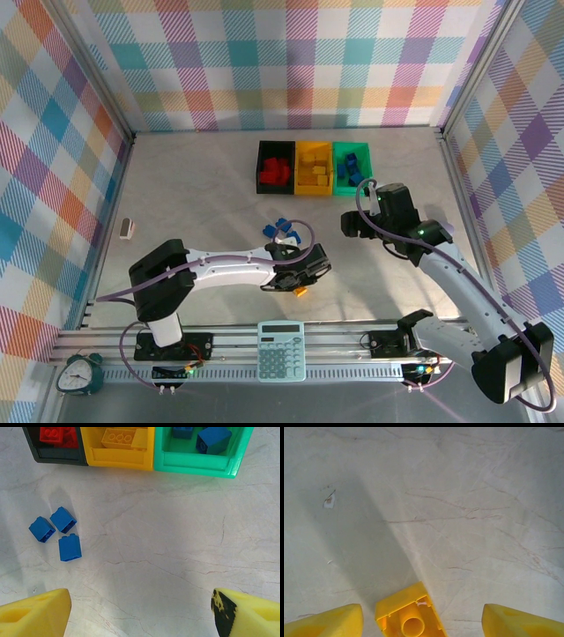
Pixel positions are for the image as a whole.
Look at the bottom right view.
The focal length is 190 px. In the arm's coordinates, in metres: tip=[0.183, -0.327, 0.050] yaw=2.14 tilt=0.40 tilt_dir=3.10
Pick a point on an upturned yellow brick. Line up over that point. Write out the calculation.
Upturned yellow brick: pixel (409, 621)
Spot straight below the gripper: (416, 602)
Gap right in the image ≈ -0.004 m
Gap up in the image ≈ -0.012 m
Image right, in the arm's axes = (cos(yaw), sin(yaw)) = (cos(2.14), sin(2.14)) = (-0.539, 0.842)
Image up, in the arm's axes = (-sin(yaw), cos(yaw)) = (-0.842, -0.539)
Move = gap right * image right + gap up * image up = -0.004 * (-0.539, 0.842) + (-0.012) * (-0.842, -0.539) = (0.012, 0.003) m
Target = tip + move = (0.183, -0.327) + (0.012, 0.003) = (0.195, -0.324) m
Distance to move = sqrt(0.012^2 + 0.003^2) = 0.012 m
Lined up already (within 0.02 m)? 0.012 < 0.02, so yes
